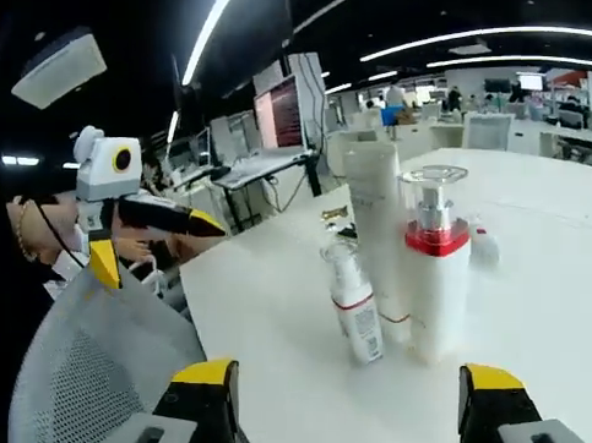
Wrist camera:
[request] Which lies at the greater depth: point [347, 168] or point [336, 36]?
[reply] The farther one is point [336, 36].
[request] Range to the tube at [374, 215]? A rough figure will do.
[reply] 18 cm, roughly.
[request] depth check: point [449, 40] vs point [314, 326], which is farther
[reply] Point [449, 40], I'd say.
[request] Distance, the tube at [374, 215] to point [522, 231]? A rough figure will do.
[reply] roughly 33 cm
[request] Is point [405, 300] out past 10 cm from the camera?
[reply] yes
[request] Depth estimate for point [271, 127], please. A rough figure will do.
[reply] It's 90 cm away.
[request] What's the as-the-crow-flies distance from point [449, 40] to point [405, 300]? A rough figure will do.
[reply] Roughly 614 cm in a straight line.
